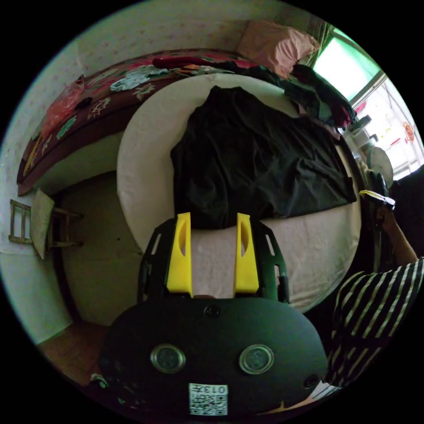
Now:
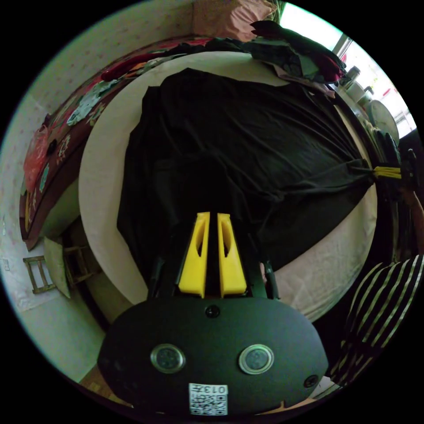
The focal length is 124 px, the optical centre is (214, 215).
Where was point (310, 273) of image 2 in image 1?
[304, 256]
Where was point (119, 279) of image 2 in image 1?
[140, 221]
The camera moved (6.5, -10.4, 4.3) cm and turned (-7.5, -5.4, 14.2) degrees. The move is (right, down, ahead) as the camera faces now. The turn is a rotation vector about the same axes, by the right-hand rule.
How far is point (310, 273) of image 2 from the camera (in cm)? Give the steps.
Same point in image 1: (304, 256)
Lens distortion: too large to triangulate
Depth by eye: about 18.3 cm
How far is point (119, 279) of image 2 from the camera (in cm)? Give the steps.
Same point in image 1: (140, 221)
Lens distortion: too large to triangulate
Depth by eye: about 17.3 cm
